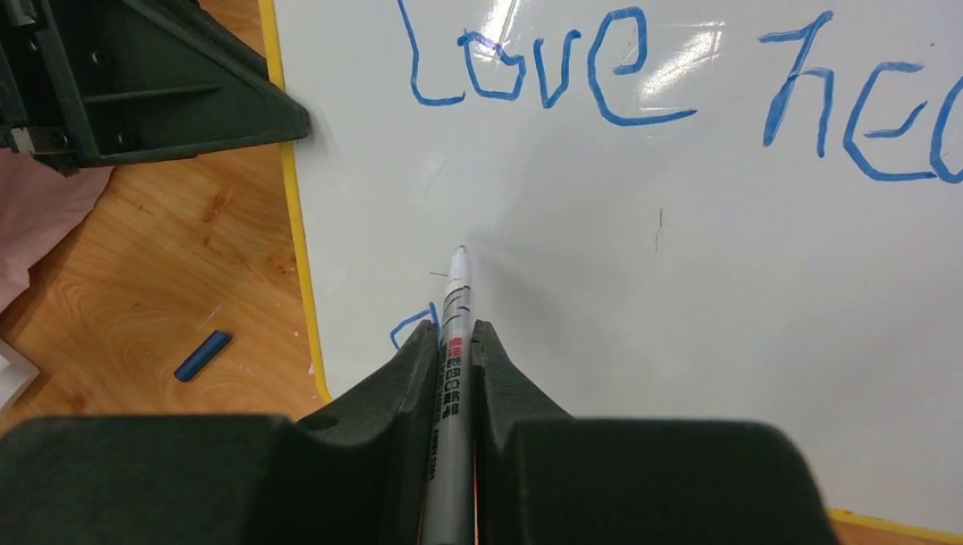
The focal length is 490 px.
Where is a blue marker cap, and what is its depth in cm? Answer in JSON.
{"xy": [209, 349], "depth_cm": 33.4}
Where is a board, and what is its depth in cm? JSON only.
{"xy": [684, 161], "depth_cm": 17.4}
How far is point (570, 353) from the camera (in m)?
0.23
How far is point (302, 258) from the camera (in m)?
0.23
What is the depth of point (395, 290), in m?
0.23
